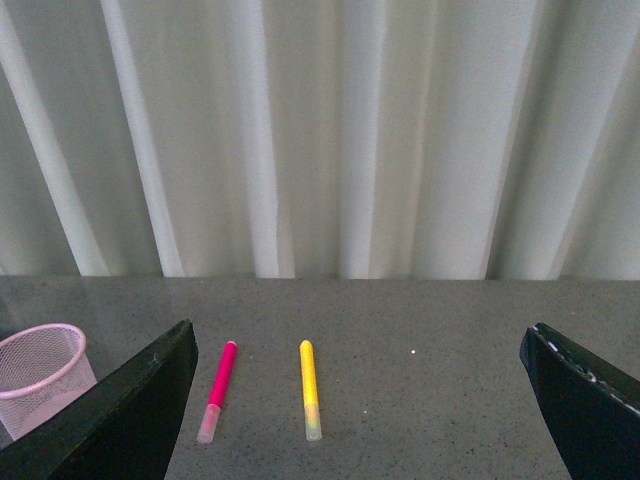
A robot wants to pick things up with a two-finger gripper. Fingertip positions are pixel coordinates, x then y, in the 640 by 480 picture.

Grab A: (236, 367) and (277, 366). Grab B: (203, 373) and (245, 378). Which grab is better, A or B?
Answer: B

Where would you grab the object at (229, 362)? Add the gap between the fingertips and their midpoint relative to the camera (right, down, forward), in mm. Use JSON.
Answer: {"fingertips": [[208, 380], [237, 381]], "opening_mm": 34, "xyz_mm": [-113, 158, 460]}

